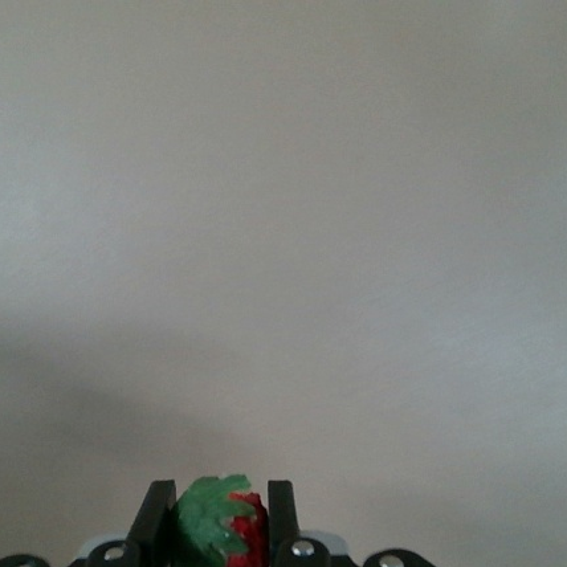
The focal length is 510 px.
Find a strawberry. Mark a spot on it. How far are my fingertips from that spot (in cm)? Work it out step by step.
Where the fingertips would meet: pixel (221, 506), depth: about 16.4 cm
Strawberry: pixel (220, 538), depth: about 12.5 cm
Ahead = object depth - fingertip depth = 12.5 - 16.4 = -3.9 cm
Right of the fingertips: about 0.2 cm
Down from the fingertips: about -0.6 cm
Total distance = sqrt(ahead^2 + right^2 + down^2) = sqrt((-3.9)^2 + 0.2^2 + (-0.6)^2) = 4.0 cm
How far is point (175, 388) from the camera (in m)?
0.32
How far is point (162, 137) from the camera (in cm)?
32.2
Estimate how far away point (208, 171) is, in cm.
32.0
